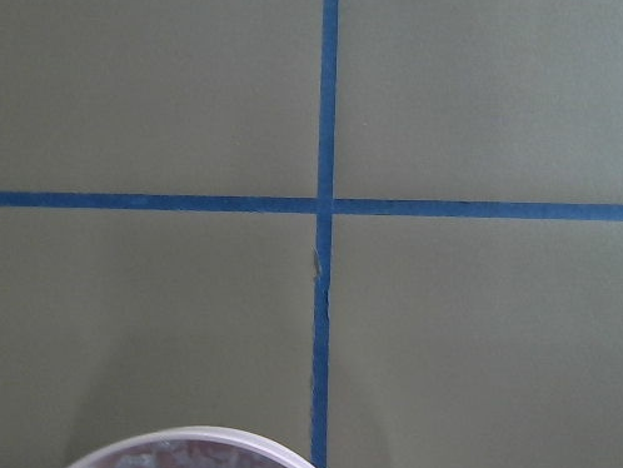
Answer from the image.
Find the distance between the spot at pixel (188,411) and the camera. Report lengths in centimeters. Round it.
Approx. 37 centimeters.
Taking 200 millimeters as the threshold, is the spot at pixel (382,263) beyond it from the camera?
Yes.
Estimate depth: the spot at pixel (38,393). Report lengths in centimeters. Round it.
Approx. 38 centimeters.
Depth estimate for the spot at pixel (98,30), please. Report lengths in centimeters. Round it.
Approx. 39 centimeters.
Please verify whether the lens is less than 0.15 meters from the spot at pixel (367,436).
No.
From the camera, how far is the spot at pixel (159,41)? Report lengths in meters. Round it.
Approx. 0.38 meters.
